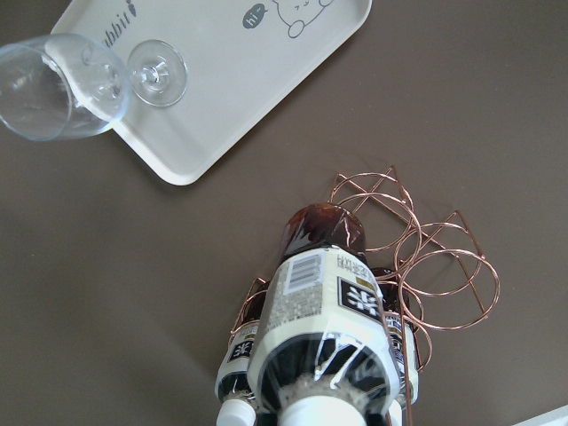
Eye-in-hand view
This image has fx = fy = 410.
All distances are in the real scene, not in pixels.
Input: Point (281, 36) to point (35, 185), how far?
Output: It's about 37.2 centimetres.
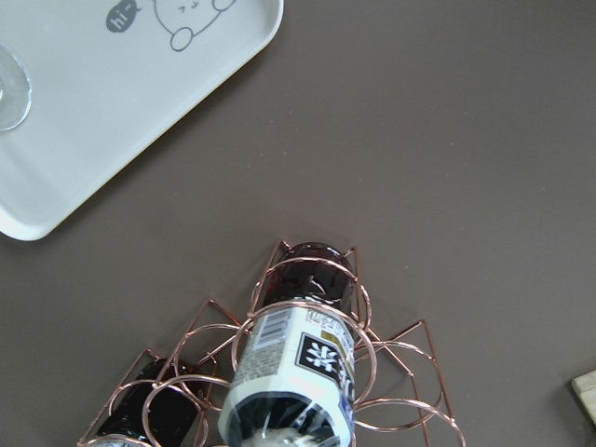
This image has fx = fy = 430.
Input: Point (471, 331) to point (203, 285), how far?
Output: It's about 23.4 centimetres.
